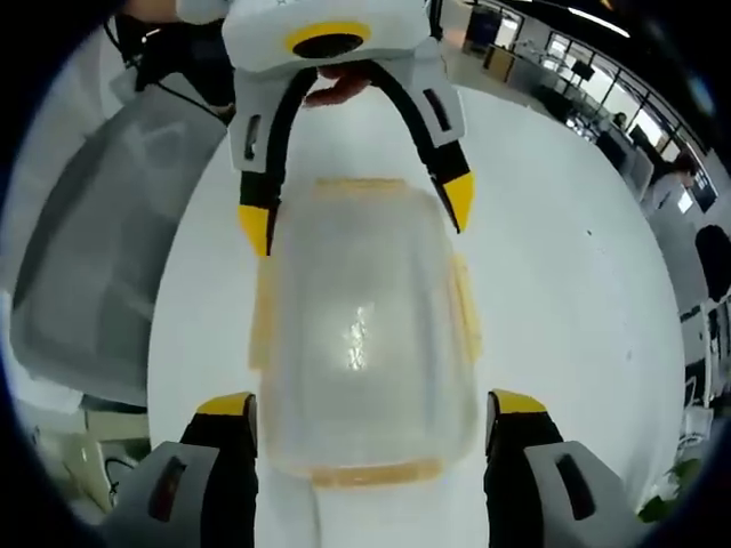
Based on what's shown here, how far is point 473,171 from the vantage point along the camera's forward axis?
28.0 cm

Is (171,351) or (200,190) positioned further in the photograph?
(200,190)

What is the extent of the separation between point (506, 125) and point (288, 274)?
0.525 meters

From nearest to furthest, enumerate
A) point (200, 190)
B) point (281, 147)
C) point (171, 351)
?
1. point (281, 147)
2. point (171, 351)
3. point (200, 190)

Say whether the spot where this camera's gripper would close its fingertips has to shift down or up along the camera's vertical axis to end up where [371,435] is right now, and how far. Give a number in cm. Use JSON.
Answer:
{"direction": "down", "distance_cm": 5.7}

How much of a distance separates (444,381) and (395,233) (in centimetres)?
13.6

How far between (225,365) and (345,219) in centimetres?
17.0

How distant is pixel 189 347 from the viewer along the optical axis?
16.6cm

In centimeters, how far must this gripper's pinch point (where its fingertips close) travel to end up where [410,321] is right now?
6.1

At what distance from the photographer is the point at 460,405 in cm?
16.3

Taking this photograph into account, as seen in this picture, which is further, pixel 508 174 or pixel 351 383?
pixel 508 174

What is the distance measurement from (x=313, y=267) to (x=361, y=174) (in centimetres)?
13.3

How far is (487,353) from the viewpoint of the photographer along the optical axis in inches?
7.26

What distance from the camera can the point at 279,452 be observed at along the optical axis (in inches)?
5.39

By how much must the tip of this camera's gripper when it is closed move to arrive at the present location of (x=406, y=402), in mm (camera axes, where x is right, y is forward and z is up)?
(15, 31, -34)

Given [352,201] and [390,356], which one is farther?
[352,201]

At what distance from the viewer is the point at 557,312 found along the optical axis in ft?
0.674

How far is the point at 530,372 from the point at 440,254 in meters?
0.146

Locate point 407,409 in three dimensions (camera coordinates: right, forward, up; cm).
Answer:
(2.7, 15.8, -9.4)

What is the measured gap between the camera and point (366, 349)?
6.61 inches

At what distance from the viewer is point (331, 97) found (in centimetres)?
12.5

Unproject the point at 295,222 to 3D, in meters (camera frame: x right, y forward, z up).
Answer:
(-0.071, 0.218, 0.056)

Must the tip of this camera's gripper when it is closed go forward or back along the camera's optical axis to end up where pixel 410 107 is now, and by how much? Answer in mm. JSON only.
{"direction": "back", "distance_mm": 25}

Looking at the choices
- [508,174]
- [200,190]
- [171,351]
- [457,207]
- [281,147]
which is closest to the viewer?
[281,147]

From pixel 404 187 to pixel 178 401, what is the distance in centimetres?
31.5

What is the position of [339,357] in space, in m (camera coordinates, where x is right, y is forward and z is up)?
(-0.021, 0.165, -0.055)

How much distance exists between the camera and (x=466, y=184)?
12.9cm
